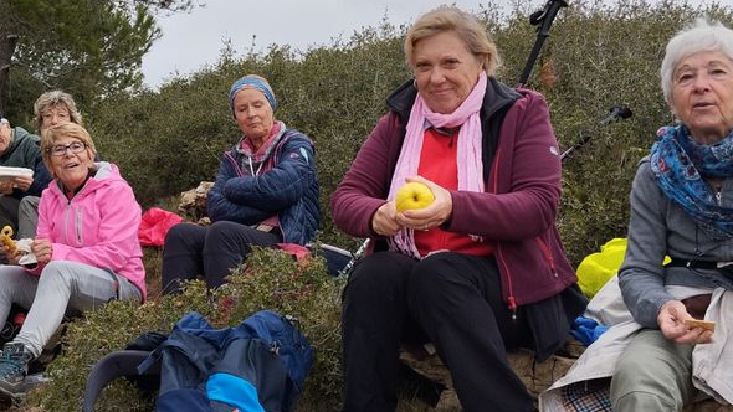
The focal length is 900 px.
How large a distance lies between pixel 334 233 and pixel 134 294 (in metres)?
1.67

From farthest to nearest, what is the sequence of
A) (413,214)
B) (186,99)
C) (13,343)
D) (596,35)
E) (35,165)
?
(186,99)
(596,35)
(35,165)
(13,343)
(413,214)

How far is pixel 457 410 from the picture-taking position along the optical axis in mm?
3436

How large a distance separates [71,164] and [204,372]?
232 centimetres

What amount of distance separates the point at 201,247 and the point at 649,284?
9.04 ft

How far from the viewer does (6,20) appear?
12311 mm

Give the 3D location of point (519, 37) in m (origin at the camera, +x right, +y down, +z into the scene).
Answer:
(1.34, -1.48, 8.07)

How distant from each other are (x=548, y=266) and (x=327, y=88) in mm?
5337

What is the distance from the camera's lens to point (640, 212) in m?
3.17

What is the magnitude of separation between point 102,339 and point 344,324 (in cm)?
109

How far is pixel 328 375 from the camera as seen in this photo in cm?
361

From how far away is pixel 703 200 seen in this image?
2980 mm

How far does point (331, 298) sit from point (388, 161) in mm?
678

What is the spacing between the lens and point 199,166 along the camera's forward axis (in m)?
8.97

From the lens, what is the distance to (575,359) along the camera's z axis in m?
3.42

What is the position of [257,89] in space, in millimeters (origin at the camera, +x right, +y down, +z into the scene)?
(-636, -678, 5246)

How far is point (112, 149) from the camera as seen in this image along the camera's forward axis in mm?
9595

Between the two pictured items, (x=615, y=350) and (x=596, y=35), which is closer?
(x=615, y=350)

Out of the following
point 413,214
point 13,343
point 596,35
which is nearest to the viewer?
point 413,214

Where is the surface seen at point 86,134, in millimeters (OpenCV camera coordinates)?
(-1612, -411, 5092)

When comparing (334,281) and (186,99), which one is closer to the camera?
(334,281)

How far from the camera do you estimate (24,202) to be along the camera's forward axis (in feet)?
19.0

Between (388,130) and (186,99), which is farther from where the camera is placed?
(186,99)
